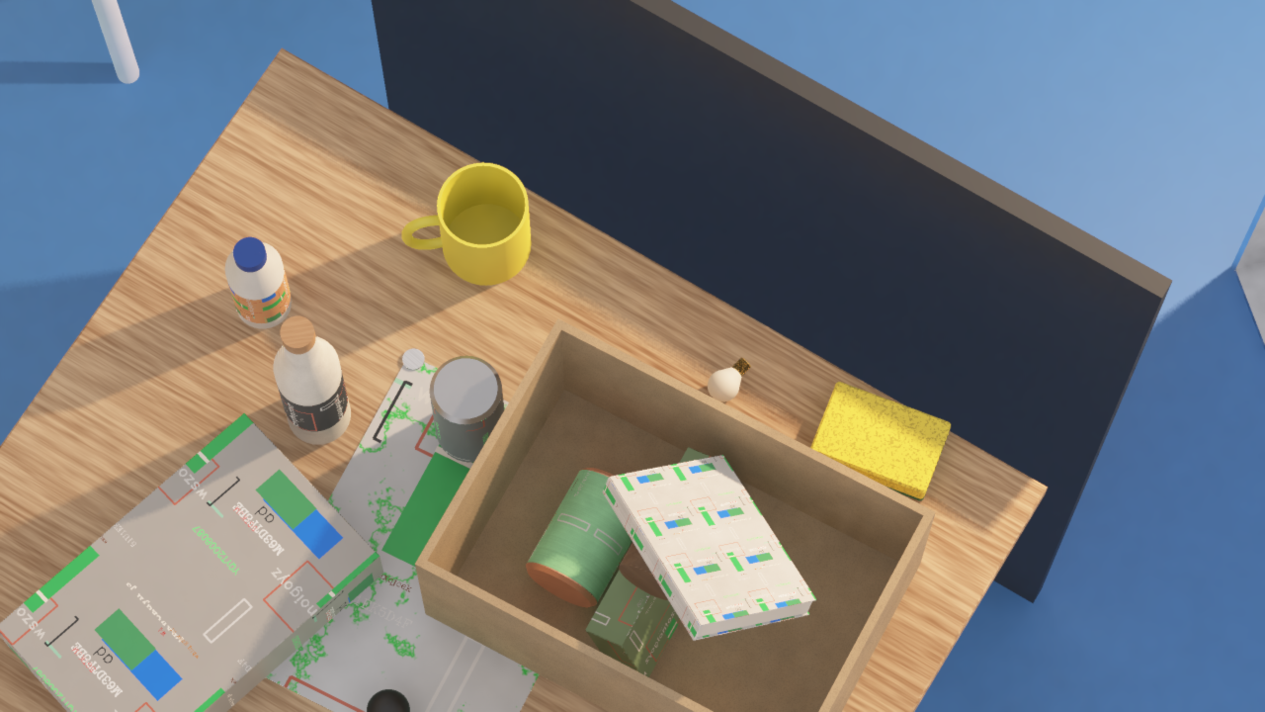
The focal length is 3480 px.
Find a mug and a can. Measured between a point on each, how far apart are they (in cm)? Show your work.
Mug: at (479, 224), depth ~ 333.2 cm
Can: at (465, 405), depth ~ 314.6 cm
Offset in the image plane ~ 17.1 cm
Depth offset = 333.2 - 314.6 = 18.6 cm
Distance = sqrt(offset in the image plane**2 + depth offset**2) = sqrt(17.1**2 + 18.6**2) = 25.3 cm
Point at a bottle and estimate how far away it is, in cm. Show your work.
Position in the image: (258, 283)
Edges: (230, 290), (285, 274)
Size in the image = sqrt((285 - 230)**2 + (290 - 274)**2) = 57 px
Real size ~ 5.3 cm
Depth = focal length * real size / size in the image = 3480 * 5.3 / 57 = 323.6 cm
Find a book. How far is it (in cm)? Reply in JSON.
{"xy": [709, 547], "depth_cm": 303.2}
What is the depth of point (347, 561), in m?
3.164
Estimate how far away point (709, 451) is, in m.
3.218
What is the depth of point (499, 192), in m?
3.305
